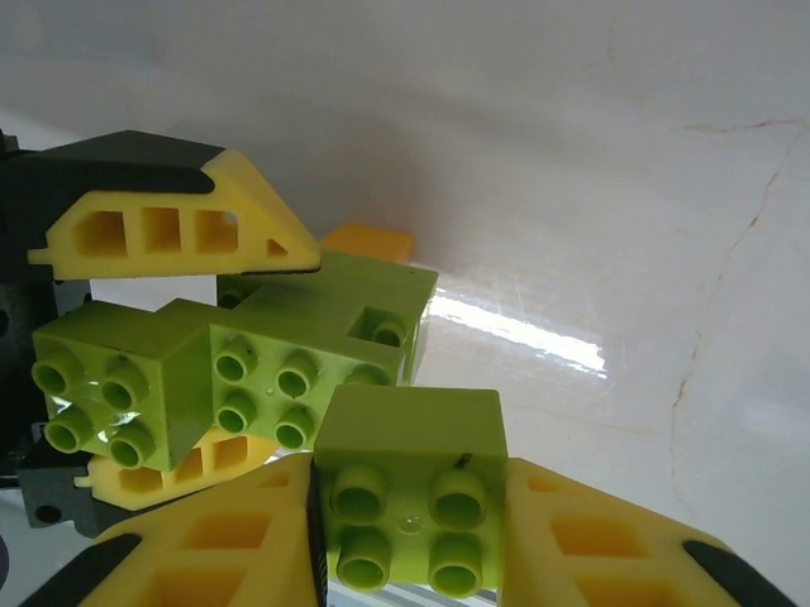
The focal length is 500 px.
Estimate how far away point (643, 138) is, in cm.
17.9
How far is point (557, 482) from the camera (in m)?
0.08
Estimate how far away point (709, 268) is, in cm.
19.2
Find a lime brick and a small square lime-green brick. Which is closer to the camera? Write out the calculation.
Lime brick: pixel (122, 373), depth ≈ 10.4 cm
Small square lime-green brick: pixel (409, 458), depth ≈ 8.1 cm
Comparison: 8.1 < 10.4
Answer: small square lime-green brick
